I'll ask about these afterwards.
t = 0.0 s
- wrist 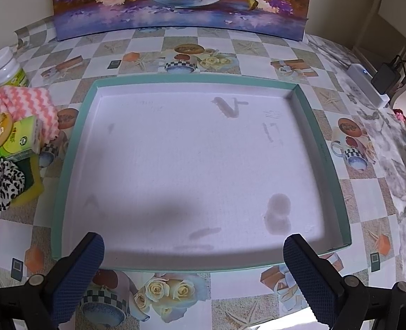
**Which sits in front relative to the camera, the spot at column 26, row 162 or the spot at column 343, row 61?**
spot at column 26, row 162

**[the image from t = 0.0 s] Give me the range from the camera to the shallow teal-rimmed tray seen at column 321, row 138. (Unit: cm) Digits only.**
24.0

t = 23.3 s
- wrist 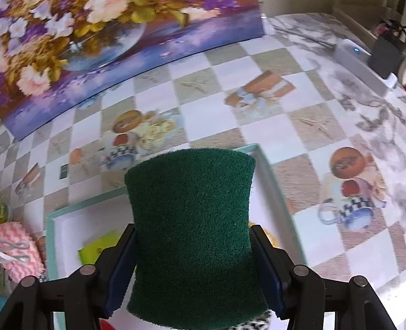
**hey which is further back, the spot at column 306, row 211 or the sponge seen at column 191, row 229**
spot at column 306, row 211

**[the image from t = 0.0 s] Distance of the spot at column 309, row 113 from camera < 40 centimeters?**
Yes

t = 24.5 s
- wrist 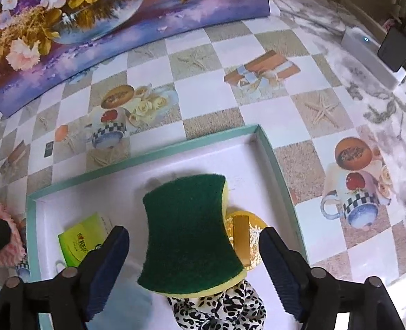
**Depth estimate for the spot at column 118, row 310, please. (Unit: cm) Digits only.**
17.7

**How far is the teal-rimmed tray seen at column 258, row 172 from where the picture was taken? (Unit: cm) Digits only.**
20.9

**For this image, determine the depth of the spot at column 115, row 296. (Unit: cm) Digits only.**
18.3

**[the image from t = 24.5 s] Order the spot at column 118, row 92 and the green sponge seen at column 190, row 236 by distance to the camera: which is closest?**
green sponge seen at column 190, row 236

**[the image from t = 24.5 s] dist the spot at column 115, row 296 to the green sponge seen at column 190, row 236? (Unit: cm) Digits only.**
12.4

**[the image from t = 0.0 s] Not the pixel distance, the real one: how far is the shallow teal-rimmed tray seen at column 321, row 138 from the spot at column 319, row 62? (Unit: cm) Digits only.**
26.2

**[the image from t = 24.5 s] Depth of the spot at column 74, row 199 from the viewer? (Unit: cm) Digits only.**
22.8

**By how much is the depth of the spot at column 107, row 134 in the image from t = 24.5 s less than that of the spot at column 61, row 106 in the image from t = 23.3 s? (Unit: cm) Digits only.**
10.2

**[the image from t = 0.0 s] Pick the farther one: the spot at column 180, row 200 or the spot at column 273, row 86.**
spot at column 273, row 86

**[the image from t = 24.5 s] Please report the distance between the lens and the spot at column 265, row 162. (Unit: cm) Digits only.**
20.7

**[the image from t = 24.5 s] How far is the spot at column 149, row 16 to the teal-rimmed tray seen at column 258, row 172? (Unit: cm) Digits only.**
28.9

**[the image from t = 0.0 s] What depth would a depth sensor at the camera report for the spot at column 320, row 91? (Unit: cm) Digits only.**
33.5

